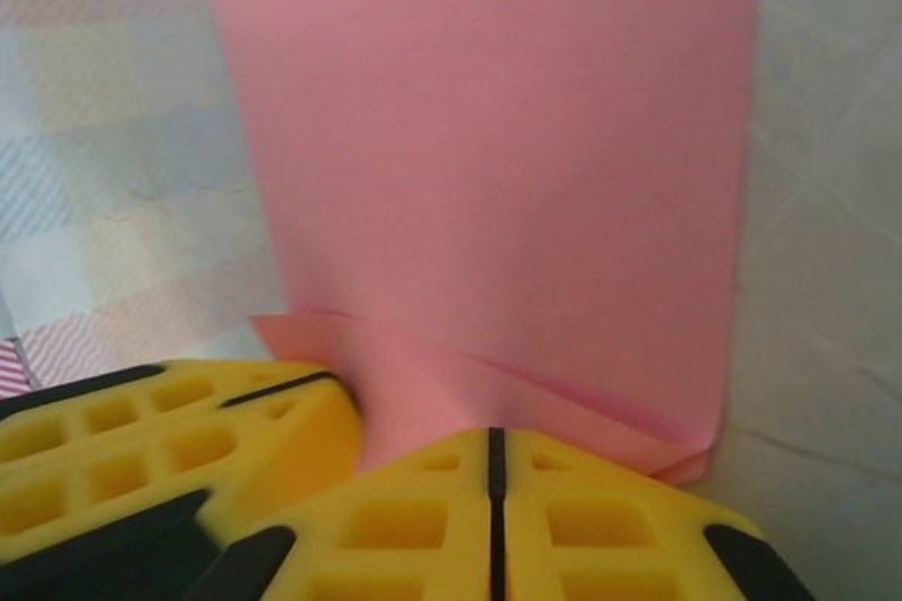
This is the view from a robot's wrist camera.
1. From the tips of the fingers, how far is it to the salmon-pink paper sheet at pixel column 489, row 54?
approx. 2.3 inches
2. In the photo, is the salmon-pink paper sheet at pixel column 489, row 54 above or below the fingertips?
above
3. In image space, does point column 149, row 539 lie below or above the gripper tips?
below
